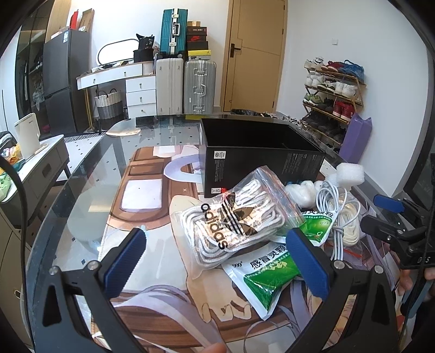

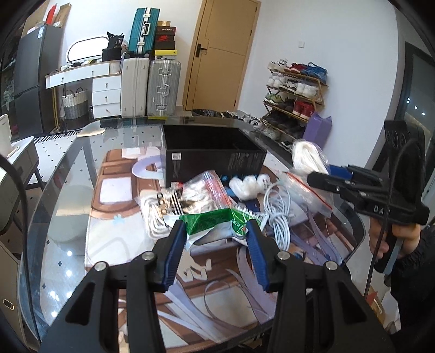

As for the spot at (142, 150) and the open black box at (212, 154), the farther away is the spot at (142, 150).
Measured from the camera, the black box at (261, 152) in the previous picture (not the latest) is 7.5 inches away.
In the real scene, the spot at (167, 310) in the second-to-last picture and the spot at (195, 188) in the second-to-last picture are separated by 6.5 inches, point to point.
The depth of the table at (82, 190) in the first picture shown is 8.2 inches.
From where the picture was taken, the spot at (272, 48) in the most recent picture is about 64.9 inches away.
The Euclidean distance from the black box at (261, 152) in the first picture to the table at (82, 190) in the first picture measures 11.0 inches.
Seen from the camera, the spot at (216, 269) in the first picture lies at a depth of 5.6 inches.
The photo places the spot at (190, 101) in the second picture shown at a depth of 90.1 inches.
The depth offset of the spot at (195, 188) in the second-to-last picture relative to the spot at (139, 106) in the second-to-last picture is -54.0 inches.
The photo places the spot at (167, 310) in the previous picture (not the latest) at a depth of 4.1 inches.
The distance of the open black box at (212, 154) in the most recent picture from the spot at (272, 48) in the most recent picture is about 93.8 inches.
